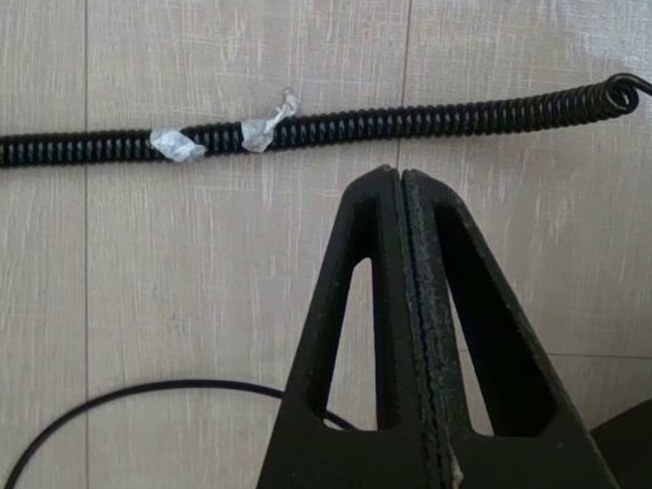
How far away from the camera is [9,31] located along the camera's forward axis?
0.47 meters

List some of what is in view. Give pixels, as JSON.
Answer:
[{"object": "coiled cable", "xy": [216, 135]}]

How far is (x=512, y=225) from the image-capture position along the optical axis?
0.51 metres

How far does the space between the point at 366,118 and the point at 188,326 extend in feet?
0.58

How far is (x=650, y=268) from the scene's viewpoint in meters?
0.51

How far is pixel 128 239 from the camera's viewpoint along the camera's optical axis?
1.638 ft

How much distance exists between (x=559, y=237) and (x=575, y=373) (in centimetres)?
9.6

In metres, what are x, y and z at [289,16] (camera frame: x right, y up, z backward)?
(-0.022, 0.140, -0.477)

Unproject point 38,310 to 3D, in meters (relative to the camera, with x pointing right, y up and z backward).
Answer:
(-0.186, -0.043, -0.508)

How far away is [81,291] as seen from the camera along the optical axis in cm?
50.6

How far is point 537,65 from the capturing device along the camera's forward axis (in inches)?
19.08

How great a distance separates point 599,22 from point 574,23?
0.02m

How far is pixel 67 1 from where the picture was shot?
472 millimetres

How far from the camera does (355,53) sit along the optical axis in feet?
1.58

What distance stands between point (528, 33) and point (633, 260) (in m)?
0.16
